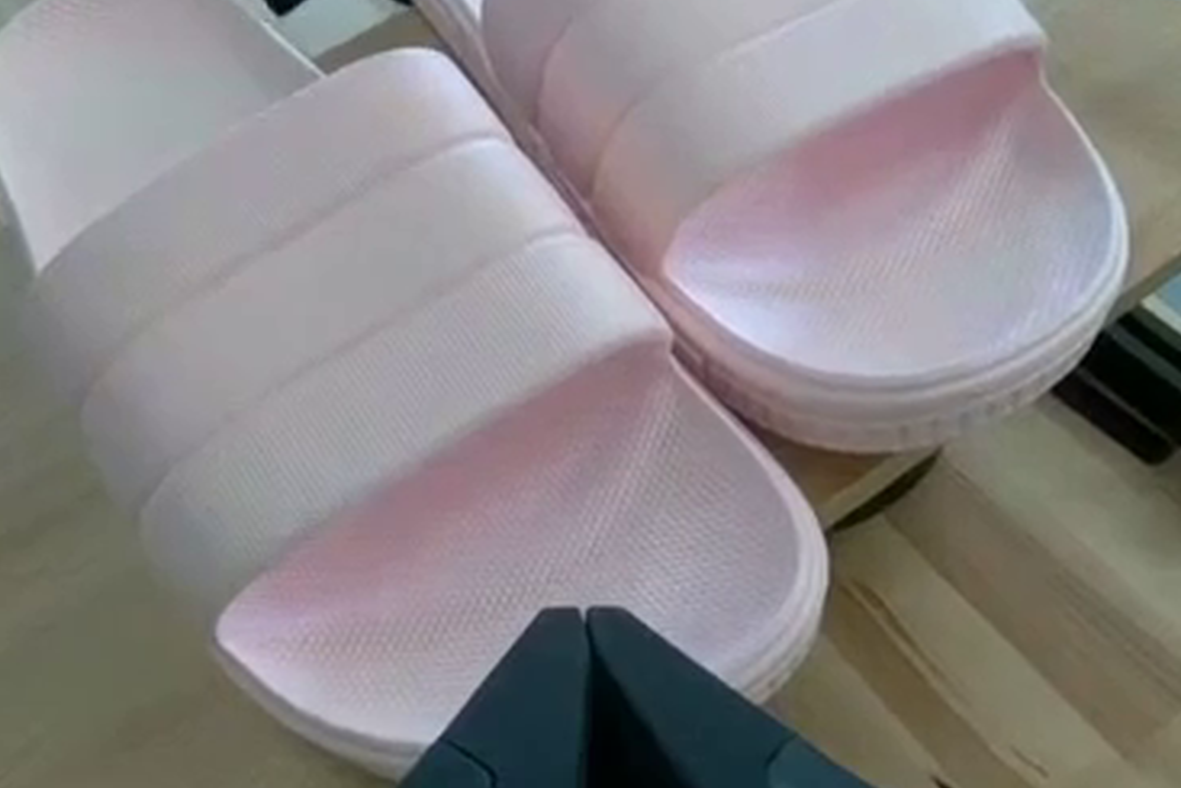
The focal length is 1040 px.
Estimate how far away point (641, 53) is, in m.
0.195
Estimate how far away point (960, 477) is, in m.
0.360
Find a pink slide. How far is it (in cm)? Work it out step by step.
Position in the image: (419, 455)
Endpoints: (142, 549), (572, 216)
Span in the image = sqrt((572 - 142)^2 + (549 - 216)^2) = 544 px
Real span: about 9.3 cm
Distance from the camera = focal length * real span / span in the image = 1040 * 9.3 / 544 = 17.8 cm
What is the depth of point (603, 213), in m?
0.203
